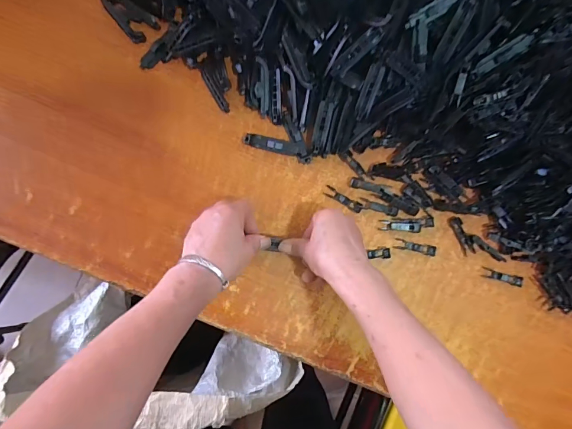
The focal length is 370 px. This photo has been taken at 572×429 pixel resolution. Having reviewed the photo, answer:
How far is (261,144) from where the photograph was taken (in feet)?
1.606

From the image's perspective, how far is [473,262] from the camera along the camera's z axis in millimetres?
504

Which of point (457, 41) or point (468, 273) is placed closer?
point (457, 41)

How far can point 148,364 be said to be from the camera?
308 mm

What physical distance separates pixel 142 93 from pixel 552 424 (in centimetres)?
70.1

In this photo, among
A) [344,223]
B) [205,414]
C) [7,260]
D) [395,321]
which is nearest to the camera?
[395,321]

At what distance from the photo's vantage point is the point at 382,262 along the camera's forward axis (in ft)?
1.639

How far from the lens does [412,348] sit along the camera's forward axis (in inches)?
12.61

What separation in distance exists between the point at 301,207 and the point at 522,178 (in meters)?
0.277

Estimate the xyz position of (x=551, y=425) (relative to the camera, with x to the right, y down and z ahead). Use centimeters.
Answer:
(35.3, 28.0, 49.6)

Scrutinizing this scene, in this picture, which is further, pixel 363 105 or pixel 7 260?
pixel 7 260

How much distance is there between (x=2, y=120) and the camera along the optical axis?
0.485 metres

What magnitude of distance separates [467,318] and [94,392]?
448 millimetres

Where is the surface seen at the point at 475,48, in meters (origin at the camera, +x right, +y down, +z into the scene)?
(0.215, -0.189, 0.423)

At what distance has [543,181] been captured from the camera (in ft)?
1.501

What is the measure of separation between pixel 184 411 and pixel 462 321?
1.253 ft

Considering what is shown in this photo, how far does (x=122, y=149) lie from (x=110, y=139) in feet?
0.069

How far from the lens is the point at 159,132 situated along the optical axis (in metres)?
0.493

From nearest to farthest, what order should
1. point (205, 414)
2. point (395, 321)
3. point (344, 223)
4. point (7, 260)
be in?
point (395, 321) < point (344, 223) < point (205, 414) < point (7, 260)

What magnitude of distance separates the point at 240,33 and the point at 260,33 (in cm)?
2.6

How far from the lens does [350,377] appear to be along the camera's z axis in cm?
48.9

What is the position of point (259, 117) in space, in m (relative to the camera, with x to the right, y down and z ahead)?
(-0.036, -0.131, 0.503)
